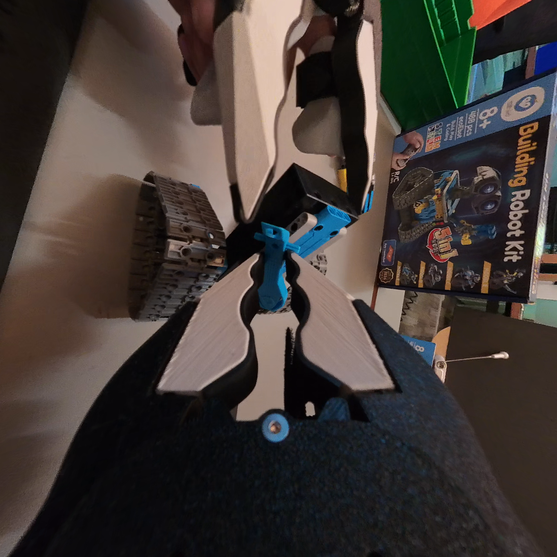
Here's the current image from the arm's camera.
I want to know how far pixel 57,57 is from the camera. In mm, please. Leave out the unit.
145

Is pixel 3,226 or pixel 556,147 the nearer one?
pixel 3,226

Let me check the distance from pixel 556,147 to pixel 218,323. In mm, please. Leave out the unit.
4498

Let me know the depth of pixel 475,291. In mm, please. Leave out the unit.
362

